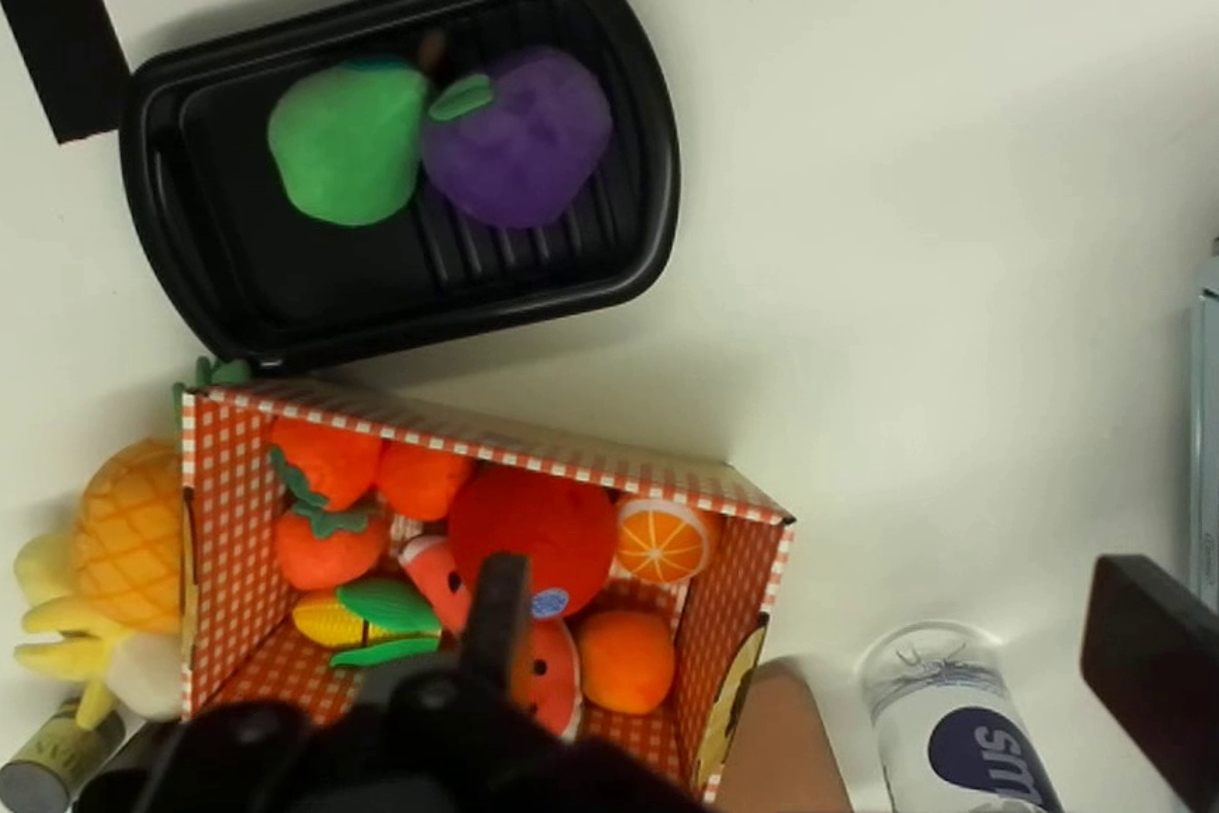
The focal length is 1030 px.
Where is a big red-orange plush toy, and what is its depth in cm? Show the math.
Position in the image: (535, 516)
Edges: (448, 527), (612, 561)
Apparent size = √((612 − 448)² + (561 − 527)²) = 167 px
Physical size ≈ 7.9 cm
Distance from the camera = focal length × physical size ÷ apparent size = 1030 × 7.9 ÷ 167 = 48.7 cm
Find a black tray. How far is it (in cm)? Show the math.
Position in the image: (298, 291)
Edges: (145, 247), (670, 101)
Apparent size = √((670 − 145)² + (247 − 101)²) = 545 px
Physical size ≈ 25.8 cm
Distance from the camera = focal length × physical size ÷ apparent size = 1030 × 25.8 ÷ 545 = 48.8 cm
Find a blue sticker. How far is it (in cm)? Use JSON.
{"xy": [978, 751], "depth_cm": 46.8}
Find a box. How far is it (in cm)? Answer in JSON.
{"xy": [254, 660], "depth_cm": 52.9}
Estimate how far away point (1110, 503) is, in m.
0.528
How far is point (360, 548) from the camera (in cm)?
50.9
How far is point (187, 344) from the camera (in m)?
0.543
